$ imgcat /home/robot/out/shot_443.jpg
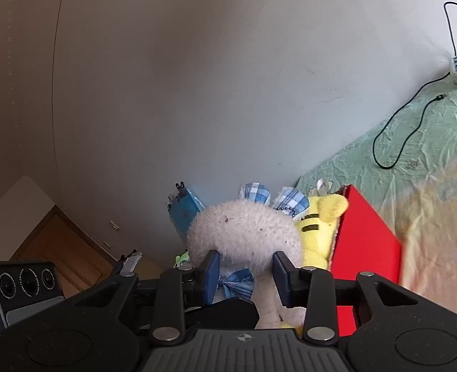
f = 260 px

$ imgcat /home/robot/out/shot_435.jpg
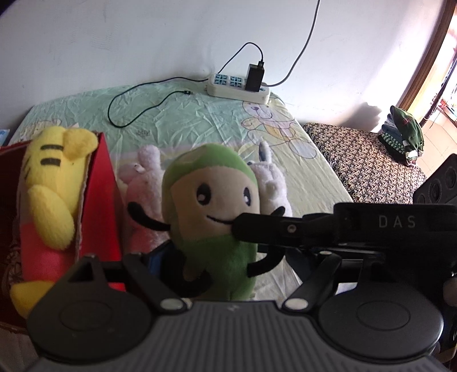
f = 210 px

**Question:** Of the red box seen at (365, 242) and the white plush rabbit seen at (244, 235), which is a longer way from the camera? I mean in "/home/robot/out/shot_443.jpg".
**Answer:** the red box

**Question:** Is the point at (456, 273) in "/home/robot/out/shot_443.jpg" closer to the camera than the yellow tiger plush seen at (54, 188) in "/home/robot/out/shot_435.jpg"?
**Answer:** no

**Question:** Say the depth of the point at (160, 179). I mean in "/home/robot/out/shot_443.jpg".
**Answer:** approximately 117.1 cm

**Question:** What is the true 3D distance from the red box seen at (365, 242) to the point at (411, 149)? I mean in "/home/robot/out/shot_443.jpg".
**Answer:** approximately 28.3 cm

